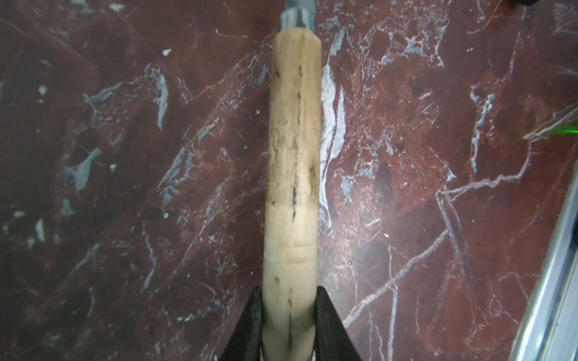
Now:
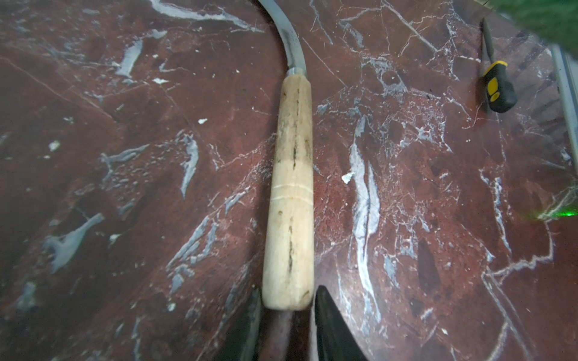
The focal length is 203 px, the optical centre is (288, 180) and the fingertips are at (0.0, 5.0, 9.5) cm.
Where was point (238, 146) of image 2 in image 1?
[204, 78]
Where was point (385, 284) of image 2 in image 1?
[339, 200]
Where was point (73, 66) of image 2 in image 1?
[31, 1]
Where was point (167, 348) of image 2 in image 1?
[167, 240]
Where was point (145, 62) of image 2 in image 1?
out of view
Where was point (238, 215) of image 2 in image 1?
[210, 145]
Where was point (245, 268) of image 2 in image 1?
[219, 188]
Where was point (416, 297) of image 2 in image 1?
[366, 210]
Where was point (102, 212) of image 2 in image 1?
[98, 147]
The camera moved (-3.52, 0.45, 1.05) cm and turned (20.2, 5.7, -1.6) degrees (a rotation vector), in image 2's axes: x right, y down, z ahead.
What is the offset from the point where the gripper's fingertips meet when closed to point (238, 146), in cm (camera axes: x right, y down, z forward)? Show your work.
Match in image 1: (204, 78)
Lens distortion: small
Corrected for the turn = (204, 78) rotated by (-20.2, -5.7, 1.6) degrees = (191, 152)
Shift in x = 191 - 238 = -47 px
Pixels from centre = 191 - 288 = -97 px
Depth = (focal length × move right - pixels from centre × move ahead) / shift = (203 × (-3.52) - (-97) × 1.05) / (-47) = (-714.56 - (-101.85)) / (-47) = -612.71 / (-47) = 13.0 cm
Right of the camera ≈ -3.2 cm
Down from the camera ≈ -2.0 cm
Offset = (right, down, depth) - fingertips = (-3.2, -2.0, 13.0) - (0.0, 5.0, 9.5) = (-3.2, -7.0, 3.5) cm
Between the fingers? no
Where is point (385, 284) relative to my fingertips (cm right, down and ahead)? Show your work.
Match in image 1: (339, 200)
Lens distortion: small
Corrected for the turn = (339, 200) rotated by (-20.2, -5.7, 1.6) degrees = (320, 278)
Shift in x = 320 - 385 = -65 px
Pixels from centre = 320 - 288 = 32 px
Depth = (focal length × move right - pixels from centre × move ahead) / shift = (203 × (-3.52) - 32 × 1.05) / (-65) = (-714.56 - 33.6) / (-65) = -748.16 / (-65) = 11.5 cm
Right of the camera ≈ 5.5 cm
Down from the camera ≈ 5.6 cm
Offset = (right, down, depth) - fingertips = (5.5, 5.6, 11.5) - (0.0, 5.0, 9.5) = (5.5, 0.6, 2.0) cm
Between the fingers? no
